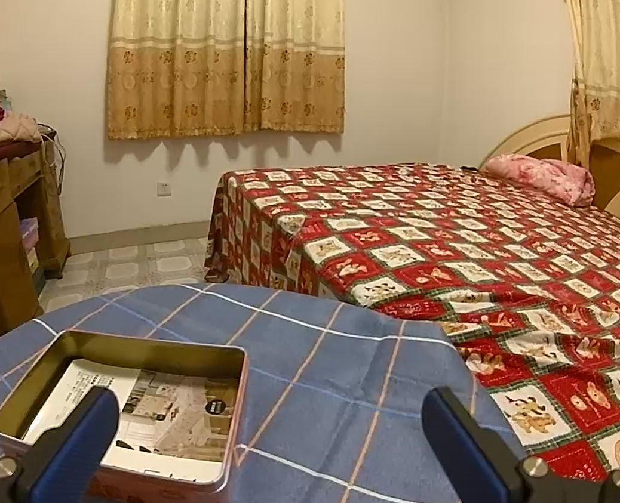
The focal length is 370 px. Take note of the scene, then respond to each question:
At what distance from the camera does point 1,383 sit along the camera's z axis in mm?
264

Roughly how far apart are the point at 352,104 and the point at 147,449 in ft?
8.350

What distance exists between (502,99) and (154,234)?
256.2cm

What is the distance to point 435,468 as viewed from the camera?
24.7 centimetres

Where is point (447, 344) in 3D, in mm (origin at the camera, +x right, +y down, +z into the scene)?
(148, 95, 363)

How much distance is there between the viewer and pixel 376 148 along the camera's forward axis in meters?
2.651

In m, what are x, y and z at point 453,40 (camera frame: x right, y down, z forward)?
(1.199, -1.719, 2.458)

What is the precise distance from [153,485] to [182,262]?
189.6cm

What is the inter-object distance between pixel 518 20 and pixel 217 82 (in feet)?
6.865

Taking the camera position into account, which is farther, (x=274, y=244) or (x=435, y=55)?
(x=435, y=55)

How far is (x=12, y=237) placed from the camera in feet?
3.308

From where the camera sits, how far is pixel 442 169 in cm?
189.4

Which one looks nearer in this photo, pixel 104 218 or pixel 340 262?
pixel 340 262

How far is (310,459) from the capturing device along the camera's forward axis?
0.853 feet

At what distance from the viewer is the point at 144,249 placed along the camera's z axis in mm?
2107

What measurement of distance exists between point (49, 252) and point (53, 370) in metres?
1.743

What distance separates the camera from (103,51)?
64.85 inches

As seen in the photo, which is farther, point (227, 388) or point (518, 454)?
point (227, 388)

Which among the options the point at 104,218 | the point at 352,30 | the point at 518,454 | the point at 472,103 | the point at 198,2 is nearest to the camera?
the point at 518,454

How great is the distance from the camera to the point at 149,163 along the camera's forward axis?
2035 millimetres

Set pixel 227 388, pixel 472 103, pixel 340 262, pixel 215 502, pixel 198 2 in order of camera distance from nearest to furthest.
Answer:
pixel 215 502 < pixel 227 388 < pixel 340 262 < pixel 198 2 < pixel 472 103

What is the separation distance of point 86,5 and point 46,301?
5.667ft

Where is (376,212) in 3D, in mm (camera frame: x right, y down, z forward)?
(176, -104, 960)
